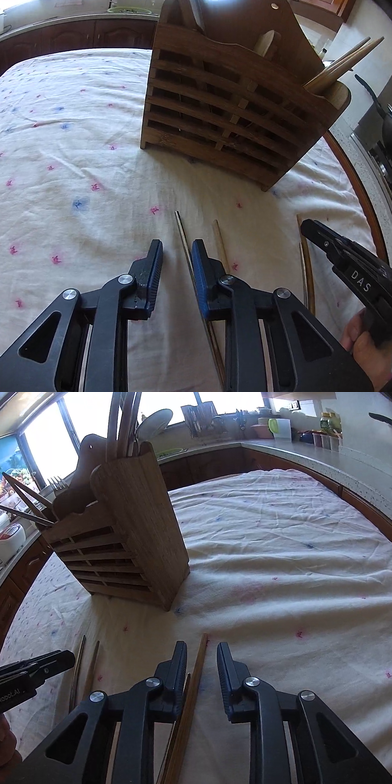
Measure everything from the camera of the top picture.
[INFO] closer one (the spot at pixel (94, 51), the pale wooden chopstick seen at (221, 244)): The pale wooden chopstick seen at (221, 244)
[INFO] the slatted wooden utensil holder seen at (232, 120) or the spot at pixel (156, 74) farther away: The slatted wooden utensil holder seen at (232, 120)
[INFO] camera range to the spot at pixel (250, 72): 0.10 meters
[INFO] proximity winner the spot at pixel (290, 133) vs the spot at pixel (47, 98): The spot at pixel (290, 133)
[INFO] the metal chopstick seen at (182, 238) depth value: 0.13 meters
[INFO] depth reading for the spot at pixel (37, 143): 0.13 meters
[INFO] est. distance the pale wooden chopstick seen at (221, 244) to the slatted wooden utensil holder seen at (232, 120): 0.09 meters
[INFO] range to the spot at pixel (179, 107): 0.13 meters
